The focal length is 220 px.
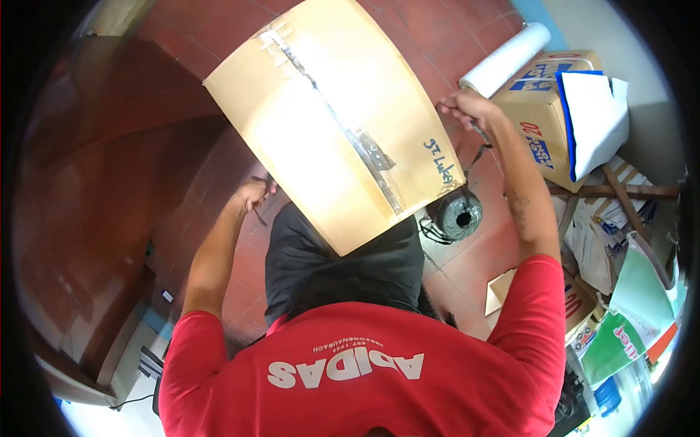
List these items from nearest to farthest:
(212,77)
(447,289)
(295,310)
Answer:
(212,77) < (295,310) < (447,289)

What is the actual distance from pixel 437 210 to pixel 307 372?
540 mm

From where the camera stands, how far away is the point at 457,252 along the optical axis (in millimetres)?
787

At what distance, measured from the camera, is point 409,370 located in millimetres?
211

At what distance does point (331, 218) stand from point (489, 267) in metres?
0.806

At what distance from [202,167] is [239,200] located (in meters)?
0.313

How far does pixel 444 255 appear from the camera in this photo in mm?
783

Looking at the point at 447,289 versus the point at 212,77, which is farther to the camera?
the point at 447,289

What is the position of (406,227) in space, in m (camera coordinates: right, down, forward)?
(0.131, -0.005, 0.542)

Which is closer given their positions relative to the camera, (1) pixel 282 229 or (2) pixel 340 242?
(2) pixel 340 242

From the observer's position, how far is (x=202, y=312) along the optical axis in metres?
0.250

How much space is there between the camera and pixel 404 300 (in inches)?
19.02

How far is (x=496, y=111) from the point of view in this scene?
278 millimetres

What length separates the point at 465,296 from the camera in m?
0.934

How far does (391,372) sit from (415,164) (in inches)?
12.60

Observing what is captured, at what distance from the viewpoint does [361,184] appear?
38.2cm

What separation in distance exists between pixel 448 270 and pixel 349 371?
2.397ft

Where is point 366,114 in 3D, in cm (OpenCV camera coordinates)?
(2.1, -18.5, 32.5)

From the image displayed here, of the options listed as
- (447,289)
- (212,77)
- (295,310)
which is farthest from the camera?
(447,289)

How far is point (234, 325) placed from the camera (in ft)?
3.161

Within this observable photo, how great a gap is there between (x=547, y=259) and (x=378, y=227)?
0.300 metres

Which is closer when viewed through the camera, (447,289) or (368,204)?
(368,204)

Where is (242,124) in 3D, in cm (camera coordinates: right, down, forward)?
(-19.1, -18.1, 31.8)
